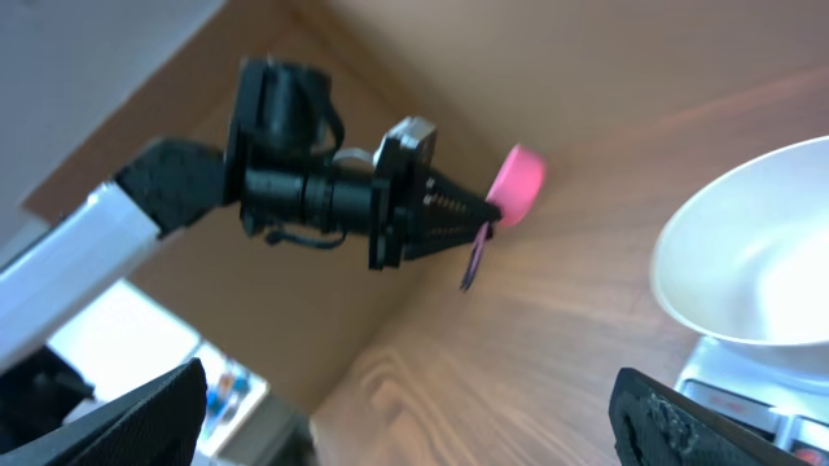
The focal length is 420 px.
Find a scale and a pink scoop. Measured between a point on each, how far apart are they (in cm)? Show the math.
Scale: pixel (772, 400), depth ≈ 27.6 cm
Pink scoop: pixel (520, 180), depth ≈ 34.6 cm
Offset across the image ≈ 21.5 cm
Depth offset = 34.6 - 27.6 = 7.0 cm
Straight-line distance = √(offset across the image² + depth offset²) = √(21.5² + 7.0²) = 22.6 cm
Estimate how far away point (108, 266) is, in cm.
31.4
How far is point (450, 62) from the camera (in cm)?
90.2
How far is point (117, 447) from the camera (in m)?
0.066
